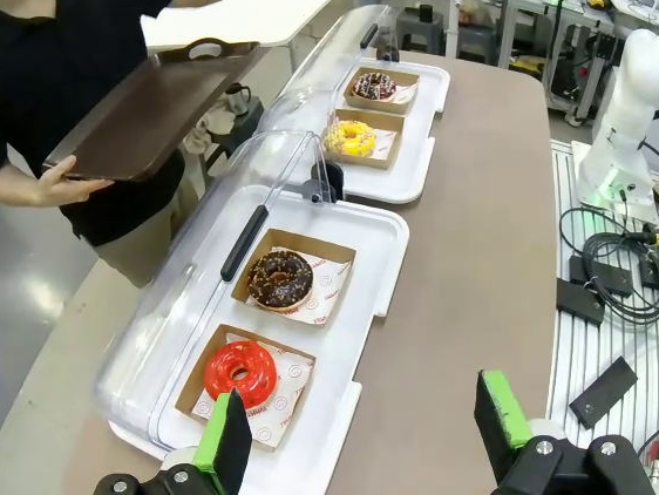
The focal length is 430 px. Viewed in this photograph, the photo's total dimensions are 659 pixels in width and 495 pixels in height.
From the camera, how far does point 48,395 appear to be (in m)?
1.376

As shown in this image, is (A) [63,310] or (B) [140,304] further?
(A) [63,310]

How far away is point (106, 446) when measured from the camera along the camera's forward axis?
1.550 feet

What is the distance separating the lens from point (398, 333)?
0.563 metres

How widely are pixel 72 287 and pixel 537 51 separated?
3140mm

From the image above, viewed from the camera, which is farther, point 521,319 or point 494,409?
point 521,319

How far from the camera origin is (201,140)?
1754 mm

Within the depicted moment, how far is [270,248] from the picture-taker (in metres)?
0.636

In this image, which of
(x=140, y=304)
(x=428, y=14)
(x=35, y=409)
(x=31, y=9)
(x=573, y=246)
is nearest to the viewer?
(x=140, y=304)

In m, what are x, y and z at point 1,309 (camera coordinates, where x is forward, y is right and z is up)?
(1.641, -1.614, -0.284)

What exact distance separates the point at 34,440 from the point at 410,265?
1598 millimetres

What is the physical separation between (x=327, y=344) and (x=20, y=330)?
1.765 meters

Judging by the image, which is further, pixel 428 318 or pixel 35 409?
pixel 35 409

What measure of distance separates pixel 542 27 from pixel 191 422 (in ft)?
9.813

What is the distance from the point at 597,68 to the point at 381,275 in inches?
89.93

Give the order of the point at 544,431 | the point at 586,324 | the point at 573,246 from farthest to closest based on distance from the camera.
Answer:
the point at 573,246
the point at 586,324
the point at 544,431

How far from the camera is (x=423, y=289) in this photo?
1.976ft

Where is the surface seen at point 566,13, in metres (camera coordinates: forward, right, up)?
(1.756, 1.247, 1.243)

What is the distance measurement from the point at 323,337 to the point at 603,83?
254.0 cm

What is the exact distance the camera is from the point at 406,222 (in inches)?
25.25

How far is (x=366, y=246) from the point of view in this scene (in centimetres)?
63.8

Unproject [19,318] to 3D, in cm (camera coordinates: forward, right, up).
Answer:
(160.7, -145.7, -31.7)

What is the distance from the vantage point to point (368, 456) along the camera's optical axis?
466mm
